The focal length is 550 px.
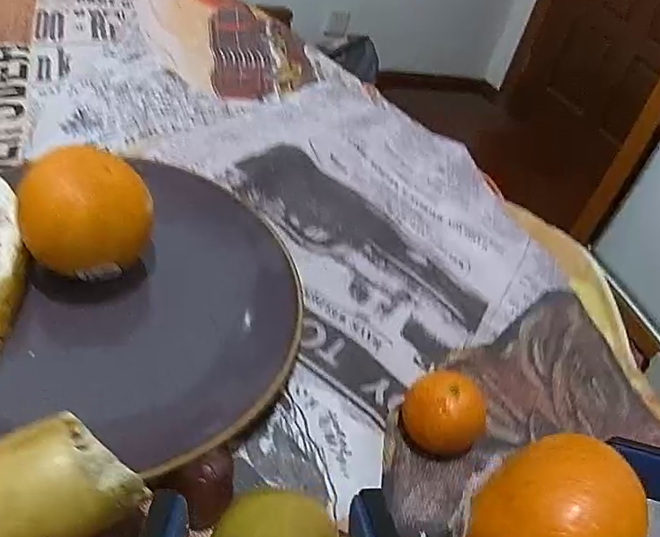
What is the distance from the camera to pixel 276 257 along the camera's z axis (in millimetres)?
260

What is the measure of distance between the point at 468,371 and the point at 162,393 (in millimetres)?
142

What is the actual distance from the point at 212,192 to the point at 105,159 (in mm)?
67

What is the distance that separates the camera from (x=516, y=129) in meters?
2.244

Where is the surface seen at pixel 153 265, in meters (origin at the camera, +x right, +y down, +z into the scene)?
(-0.083, -0.003, 0.253)

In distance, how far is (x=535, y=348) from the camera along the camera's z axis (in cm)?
30.8

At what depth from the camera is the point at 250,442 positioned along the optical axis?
19.5 centimetres

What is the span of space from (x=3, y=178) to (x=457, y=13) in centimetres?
214.5

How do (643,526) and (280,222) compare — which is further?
(280,222)

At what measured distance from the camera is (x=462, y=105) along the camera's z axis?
2.239 meters

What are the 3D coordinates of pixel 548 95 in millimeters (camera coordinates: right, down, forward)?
(901, -735, 2086)

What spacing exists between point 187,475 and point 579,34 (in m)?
2.247

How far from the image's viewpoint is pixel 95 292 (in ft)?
0.766

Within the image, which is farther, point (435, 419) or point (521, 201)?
point (521, 201)

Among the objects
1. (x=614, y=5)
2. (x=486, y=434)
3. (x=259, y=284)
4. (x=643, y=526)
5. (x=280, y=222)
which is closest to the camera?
(x=643, y=526)

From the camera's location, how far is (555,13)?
6.395ft

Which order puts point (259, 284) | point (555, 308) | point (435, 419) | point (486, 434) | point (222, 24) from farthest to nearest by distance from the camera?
point (222, 24), point (555, 308), point (259, 284), point (486, 434), point (435, 419)

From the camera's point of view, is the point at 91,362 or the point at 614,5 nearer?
the point at 91,362

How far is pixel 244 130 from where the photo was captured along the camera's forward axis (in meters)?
0.380

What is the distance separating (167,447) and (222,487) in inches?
0.98

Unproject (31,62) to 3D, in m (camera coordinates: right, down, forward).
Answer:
(-0.266, -0.203, 0.435)

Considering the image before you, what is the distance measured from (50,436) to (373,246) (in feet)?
0.701

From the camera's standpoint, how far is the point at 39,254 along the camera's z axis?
0.686 feet
